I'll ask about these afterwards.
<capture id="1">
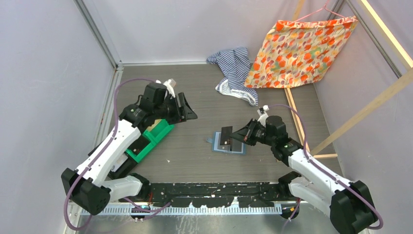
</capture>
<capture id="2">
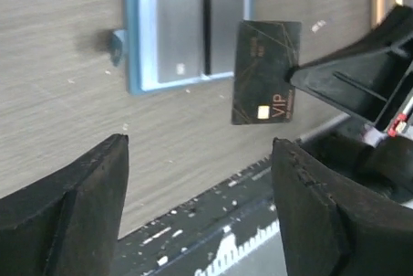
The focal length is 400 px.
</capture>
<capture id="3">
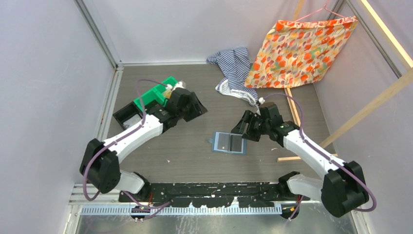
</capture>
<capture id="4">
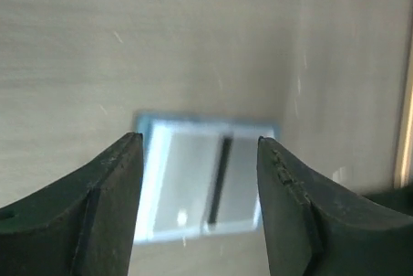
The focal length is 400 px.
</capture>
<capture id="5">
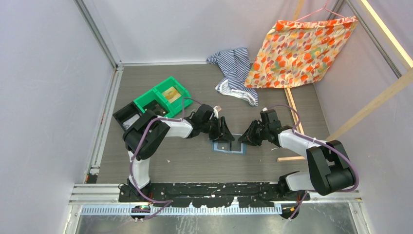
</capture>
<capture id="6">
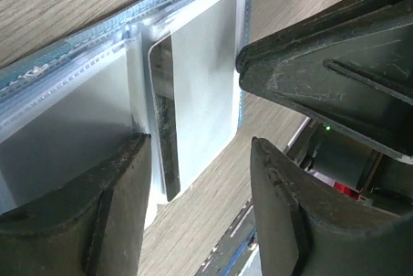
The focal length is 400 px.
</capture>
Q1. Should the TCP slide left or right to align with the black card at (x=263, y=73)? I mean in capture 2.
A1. right

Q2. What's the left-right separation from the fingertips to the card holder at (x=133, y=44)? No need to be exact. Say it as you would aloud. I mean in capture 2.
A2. six centimetres to the left

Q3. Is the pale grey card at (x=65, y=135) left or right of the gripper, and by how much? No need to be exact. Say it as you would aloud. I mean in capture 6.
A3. four centimetres to the left

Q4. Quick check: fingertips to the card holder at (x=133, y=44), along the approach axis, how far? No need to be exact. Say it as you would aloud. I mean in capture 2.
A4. eighteen centimetres

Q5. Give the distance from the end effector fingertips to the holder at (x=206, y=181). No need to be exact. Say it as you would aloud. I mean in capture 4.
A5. twenty centimetres

